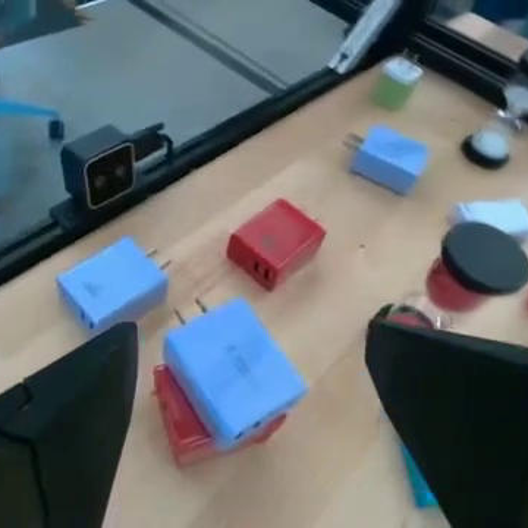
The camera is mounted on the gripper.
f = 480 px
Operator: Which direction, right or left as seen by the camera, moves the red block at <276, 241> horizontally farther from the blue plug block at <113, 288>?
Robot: right
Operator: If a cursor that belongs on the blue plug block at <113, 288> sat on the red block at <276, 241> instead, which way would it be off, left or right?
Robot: right
